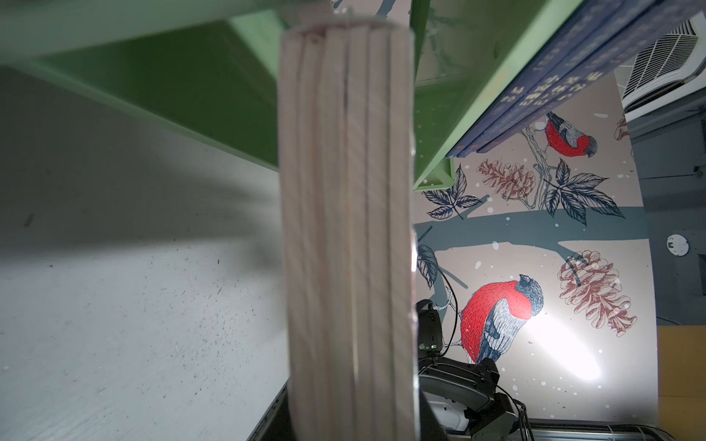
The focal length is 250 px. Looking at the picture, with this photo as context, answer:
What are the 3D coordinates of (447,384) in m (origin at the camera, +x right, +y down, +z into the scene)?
(0.162, 0.268, 0.419)

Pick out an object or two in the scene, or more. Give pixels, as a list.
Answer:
- cartoon book (344, 229)

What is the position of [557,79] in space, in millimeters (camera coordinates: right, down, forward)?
(83, -52, 101)

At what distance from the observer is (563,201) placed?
2.420ft

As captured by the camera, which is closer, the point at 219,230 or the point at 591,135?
the point at 219,230

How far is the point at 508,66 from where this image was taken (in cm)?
9.1

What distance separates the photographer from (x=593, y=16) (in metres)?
0.07

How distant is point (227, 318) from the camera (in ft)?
1.08

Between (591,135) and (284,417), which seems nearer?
(284,417)

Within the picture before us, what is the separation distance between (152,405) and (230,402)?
0.12 metres

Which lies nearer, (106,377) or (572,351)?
(106,377)

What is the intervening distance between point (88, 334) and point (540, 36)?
30.1 cm

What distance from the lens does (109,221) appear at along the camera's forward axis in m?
0.20

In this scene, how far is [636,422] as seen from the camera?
2.299 feet

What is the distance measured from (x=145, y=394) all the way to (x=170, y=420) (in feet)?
0.14

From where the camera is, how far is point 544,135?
0.77 meters

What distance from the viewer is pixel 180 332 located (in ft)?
0.85

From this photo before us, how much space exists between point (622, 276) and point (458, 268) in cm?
43.3
